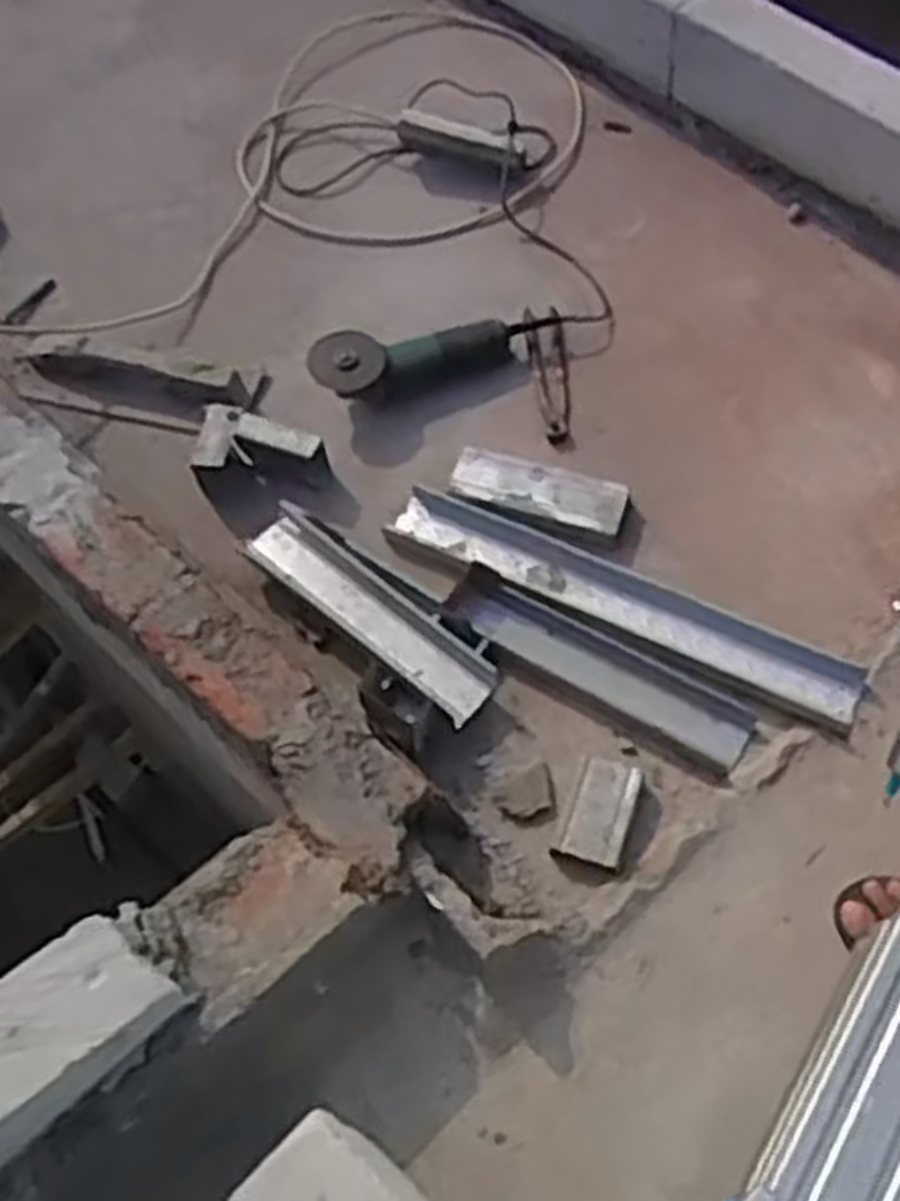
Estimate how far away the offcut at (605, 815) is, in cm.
128.9
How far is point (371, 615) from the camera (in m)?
1.40
